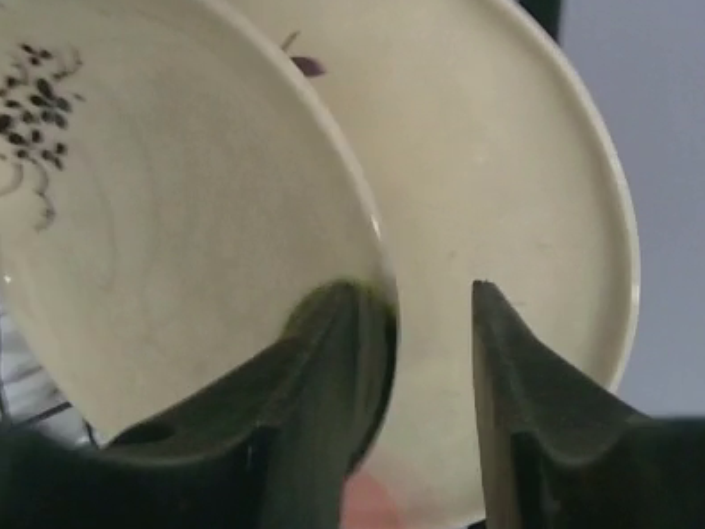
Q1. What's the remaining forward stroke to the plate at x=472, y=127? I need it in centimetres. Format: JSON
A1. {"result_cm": 5.9}

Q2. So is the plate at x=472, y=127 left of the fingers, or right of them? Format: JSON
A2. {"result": "right"}

